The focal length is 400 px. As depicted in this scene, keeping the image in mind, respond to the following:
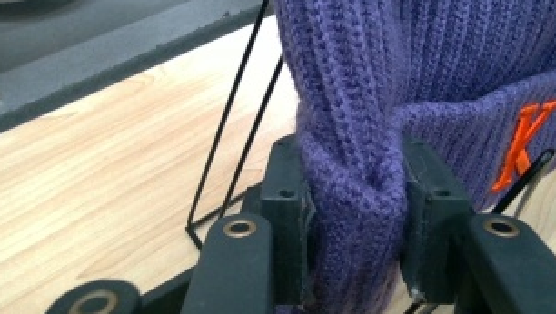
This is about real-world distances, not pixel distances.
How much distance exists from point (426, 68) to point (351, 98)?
34mm

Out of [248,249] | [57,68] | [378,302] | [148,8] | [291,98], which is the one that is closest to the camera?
[248,249]

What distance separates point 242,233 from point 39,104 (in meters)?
1.403

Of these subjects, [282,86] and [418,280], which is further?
[282,86]

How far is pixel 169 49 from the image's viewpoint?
4.604 feet

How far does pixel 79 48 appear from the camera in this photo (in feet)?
4.647

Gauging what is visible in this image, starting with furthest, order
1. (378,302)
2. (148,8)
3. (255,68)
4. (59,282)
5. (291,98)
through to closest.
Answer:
(148,8) > (255,68) > (291,98) > (59,282) > (378,302)

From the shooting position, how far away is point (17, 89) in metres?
1.295

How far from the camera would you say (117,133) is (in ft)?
1.242

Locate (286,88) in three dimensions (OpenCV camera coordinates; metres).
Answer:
(0.009, -0.072, 0.408)

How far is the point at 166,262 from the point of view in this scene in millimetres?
297

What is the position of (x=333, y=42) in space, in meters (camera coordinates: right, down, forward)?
(0.010, -0.021, 0.072)

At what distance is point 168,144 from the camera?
36.8cm

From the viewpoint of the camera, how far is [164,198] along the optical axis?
332 millimetres

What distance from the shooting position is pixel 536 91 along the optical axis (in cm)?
13.5

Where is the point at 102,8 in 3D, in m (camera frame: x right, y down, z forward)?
(-0.681, -0.583, 1.570)

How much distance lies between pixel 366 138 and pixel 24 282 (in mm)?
304

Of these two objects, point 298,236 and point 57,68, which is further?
point 57,68

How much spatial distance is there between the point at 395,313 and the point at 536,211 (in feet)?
0.495

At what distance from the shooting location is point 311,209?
8.3cm

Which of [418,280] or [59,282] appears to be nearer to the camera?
[418,280]

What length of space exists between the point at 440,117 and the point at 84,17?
5.637 feet

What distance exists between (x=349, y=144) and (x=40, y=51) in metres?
1.614
